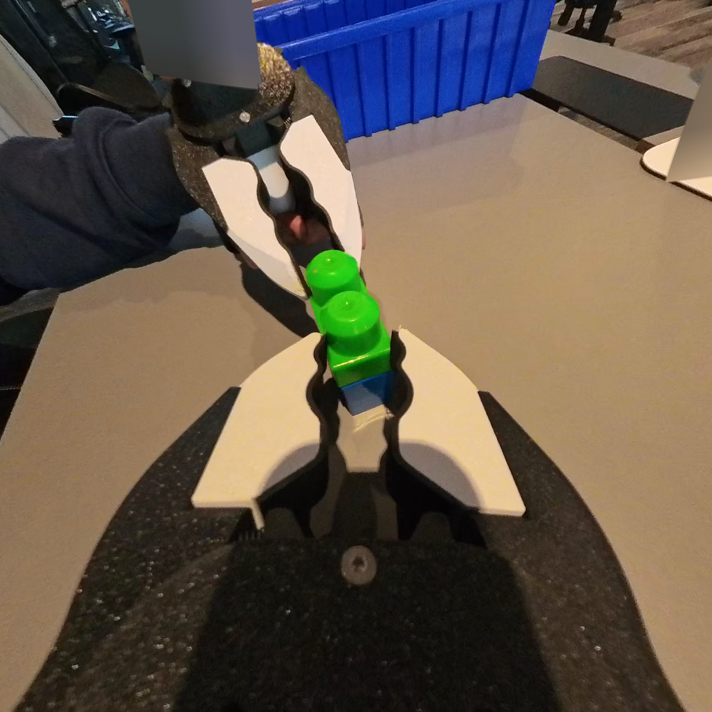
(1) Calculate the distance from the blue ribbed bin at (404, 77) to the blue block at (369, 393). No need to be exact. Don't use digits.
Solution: forty centimetres
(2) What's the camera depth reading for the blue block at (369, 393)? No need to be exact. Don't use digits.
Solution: sixteen centimetres
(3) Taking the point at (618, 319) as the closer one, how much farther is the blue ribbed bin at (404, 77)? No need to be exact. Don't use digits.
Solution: sixteen centimetres
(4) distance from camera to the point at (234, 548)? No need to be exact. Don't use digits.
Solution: five centimetres
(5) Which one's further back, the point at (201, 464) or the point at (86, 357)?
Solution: the point at (86, 357)
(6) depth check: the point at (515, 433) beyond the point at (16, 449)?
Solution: no
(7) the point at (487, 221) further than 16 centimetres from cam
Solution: yes
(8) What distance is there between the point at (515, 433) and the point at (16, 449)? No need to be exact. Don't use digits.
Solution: thirty-one centimetres
